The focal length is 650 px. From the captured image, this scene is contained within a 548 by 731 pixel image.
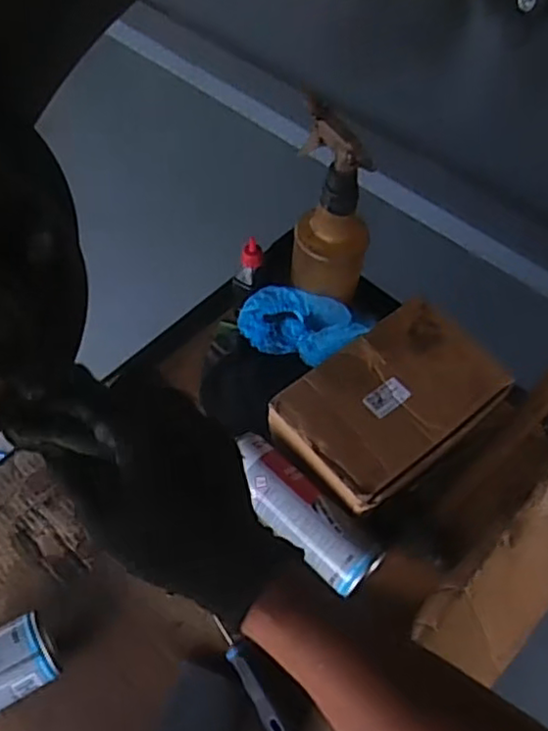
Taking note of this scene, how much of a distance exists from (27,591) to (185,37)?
2.062m

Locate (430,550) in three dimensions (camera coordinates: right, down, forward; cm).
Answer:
(16.6, 19.6, 68.1)

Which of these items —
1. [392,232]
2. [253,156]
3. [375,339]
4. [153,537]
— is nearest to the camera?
[153,537]

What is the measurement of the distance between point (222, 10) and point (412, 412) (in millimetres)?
1966

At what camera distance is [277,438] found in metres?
0.744

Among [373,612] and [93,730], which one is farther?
[373,612]

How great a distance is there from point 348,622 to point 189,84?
2.111 m

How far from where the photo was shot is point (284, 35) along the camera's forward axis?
232.2cm

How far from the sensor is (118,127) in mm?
2447

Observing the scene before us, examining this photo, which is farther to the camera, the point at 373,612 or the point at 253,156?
the point at 253,156

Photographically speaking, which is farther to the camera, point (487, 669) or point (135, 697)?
point (487, 669)

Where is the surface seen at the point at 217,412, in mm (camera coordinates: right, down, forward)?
(-70, 57, 798)

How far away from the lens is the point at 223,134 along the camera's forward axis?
245.0 cm

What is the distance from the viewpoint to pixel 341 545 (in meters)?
0.646

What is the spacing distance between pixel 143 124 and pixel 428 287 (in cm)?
121.0

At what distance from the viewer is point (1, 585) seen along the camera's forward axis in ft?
2.205

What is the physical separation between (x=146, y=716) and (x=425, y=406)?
42.2cm

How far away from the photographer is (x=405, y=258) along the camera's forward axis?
2.240 m

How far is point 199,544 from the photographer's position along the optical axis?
1.244 ft

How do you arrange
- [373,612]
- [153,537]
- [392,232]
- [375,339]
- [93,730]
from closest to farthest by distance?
[153,537], [93,730], [373,612], [375,339], [392,232]

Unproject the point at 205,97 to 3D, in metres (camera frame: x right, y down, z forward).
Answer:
(-0.247, -0.967, 2.349)

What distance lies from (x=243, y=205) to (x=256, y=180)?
4.79 inches

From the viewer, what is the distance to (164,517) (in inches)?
14.86
